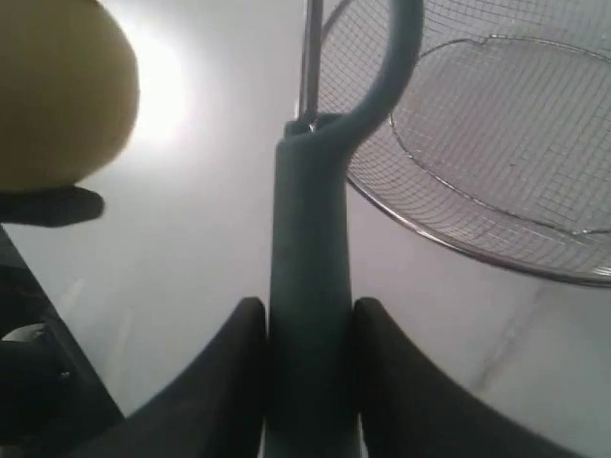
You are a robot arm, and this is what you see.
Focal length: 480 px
What distance is the point at (339, 271) from the camera at? Answer: 0.105 metres.
Straight-line distance, the point at (462, 220) to the point at (339, 271)? Answer: 0.253 metres.
what depth is the point at (291, 375) at Answer: 0.098 metres.
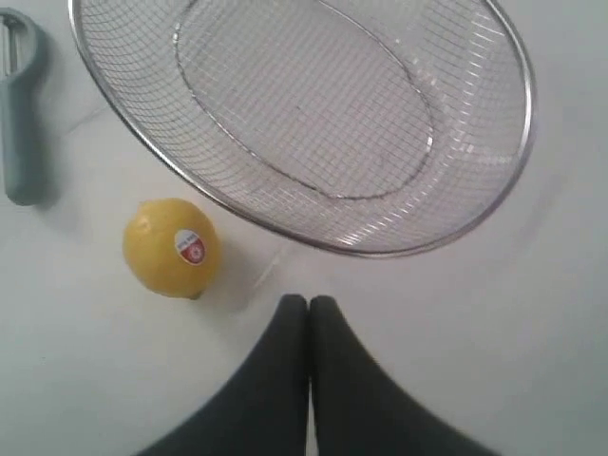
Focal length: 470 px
What distance is the point at (488, 433) from the camera at? Answer: 0.297 metres.
Straight-line distance, the point at (244, 111) to the point at (133, 344)? Answer: 0.179 metres.
what depth is the point at (108, 77) at Answer: 0.345 metres.
